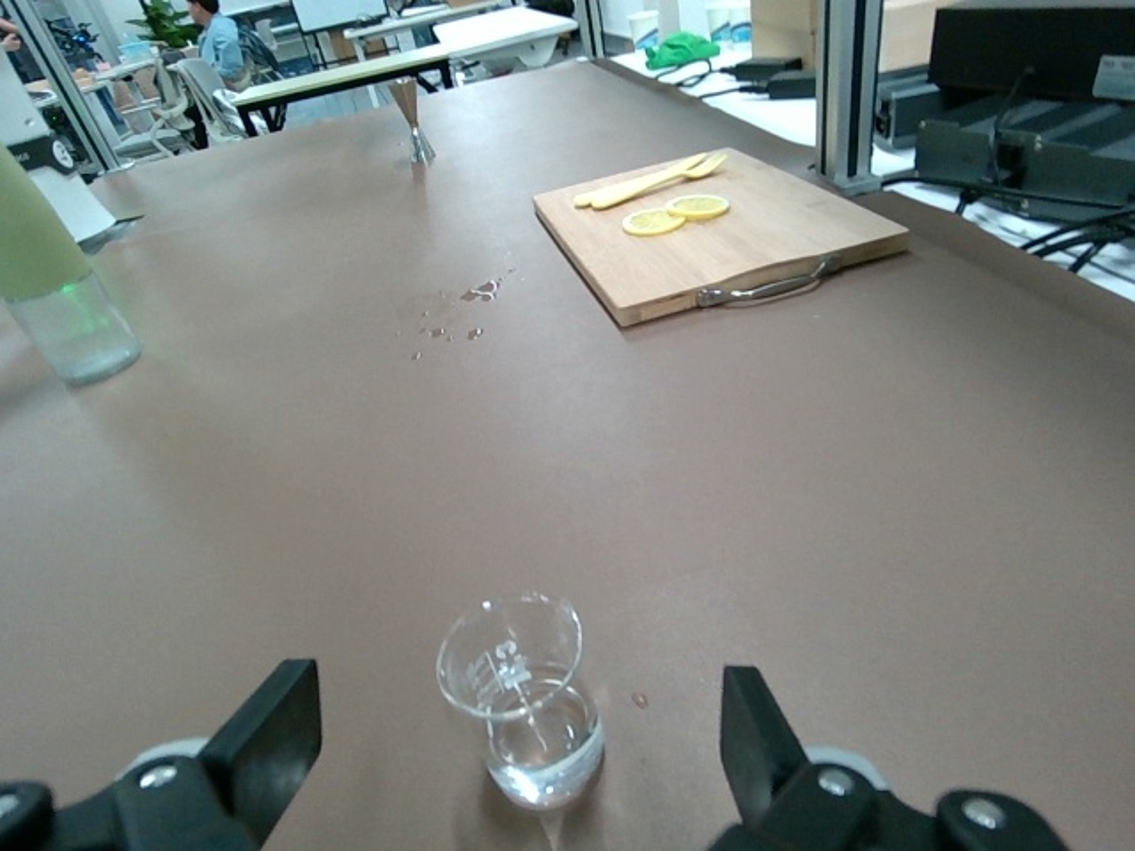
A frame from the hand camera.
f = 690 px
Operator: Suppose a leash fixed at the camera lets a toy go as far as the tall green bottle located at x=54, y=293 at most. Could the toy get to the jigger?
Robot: no
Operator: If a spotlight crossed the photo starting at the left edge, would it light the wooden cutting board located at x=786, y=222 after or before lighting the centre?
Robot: after
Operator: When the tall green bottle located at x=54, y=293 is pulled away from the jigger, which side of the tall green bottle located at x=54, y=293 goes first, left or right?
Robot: left
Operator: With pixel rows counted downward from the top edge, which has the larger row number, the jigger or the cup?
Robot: the cup
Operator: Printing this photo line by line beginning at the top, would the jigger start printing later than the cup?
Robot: no
